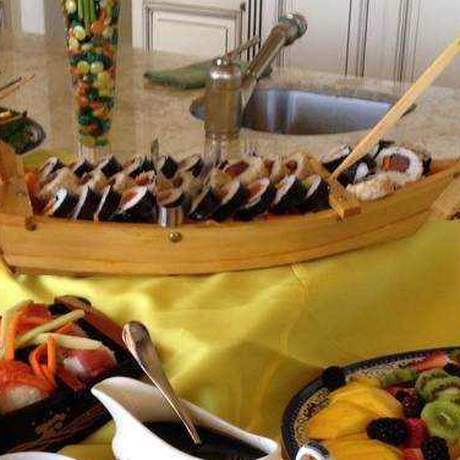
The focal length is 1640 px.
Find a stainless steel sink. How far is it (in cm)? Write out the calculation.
Location: (304, 113)
Opposite edges: (189, 110), (384, 113)
Apparent size = √((384 - 189)² + (113 - 110)²) = 195 px
Real size ≈ 30.3 cm
Depth = focal length × real size / apparent size = 1640 × 30.3 / 195 = 254.8 cm
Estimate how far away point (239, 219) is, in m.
1.489
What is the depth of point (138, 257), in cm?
146.7
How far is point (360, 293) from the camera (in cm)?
150.3
